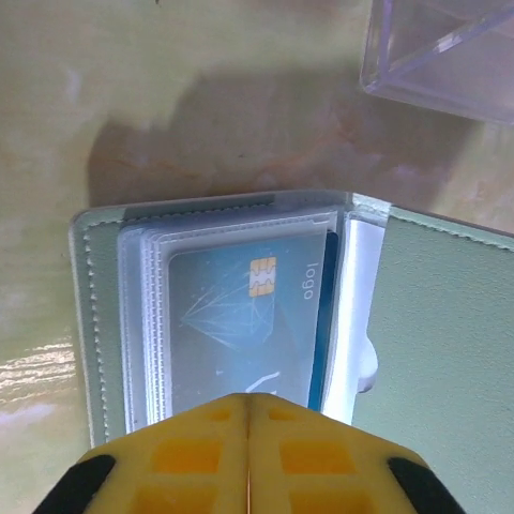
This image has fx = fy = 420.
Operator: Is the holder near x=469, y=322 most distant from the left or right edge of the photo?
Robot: left
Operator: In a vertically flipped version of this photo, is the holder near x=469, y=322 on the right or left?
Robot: right
